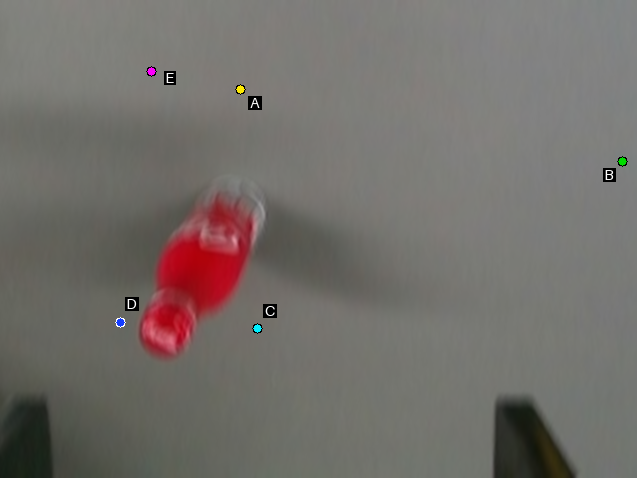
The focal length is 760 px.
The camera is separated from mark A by 55.2 cm.
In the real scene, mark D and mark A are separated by 22.7 cm, point to point.
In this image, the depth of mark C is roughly 63.0 cm.
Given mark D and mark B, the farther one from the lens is mark D.
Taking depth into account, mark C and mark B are 31.1 cm apart.
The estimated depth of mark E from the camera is 55.2 cm.
